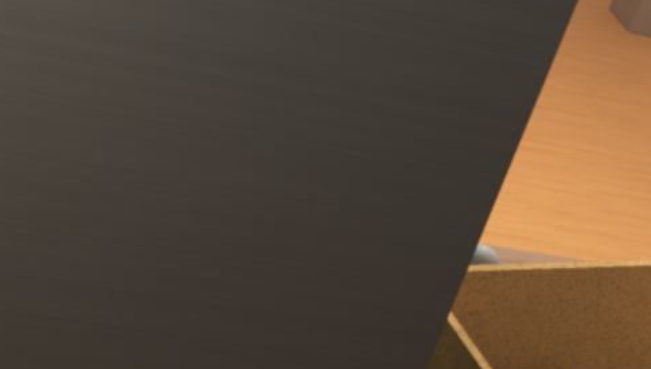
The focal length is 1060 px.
### depth check: the surface at (361,287) vs the surface at (170,27), which is farther
Answer in JSON.
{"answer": "surface at (361,287)"}

### does the surface at (338,338) exceed 30 centimetres in distance from the camera
Answer in JSON.
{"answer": true}

### Which of the two, the surface at (534,342) or the surface at (69,274), is further from the camera? Answer in JSON.
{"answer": "surface at (534,342)"}

### How far into the scene is the surface at (488,357), counting from the camera (centimetres)? Answer in JSON.
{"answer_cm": 86.2}

### What's the depth to the surface at (125,47) (centimetres)? Answer in JSON.
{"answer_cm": 32.2}

### What is the direct line distance between the surface at (125,47) and the surface at (338,338) (centimetres)? Answer in JSON.
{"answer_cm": 13.7}

### Now find how far the surface at (488,357) is from the surface at (170,27). Give it in centimetres. Answer in JSON.
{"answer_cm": 60.2}

### For the log: distance between the surface at (534,342) and the surface at (361,287) (centimetres)? Answer in JSON.
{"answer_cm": 52.8}

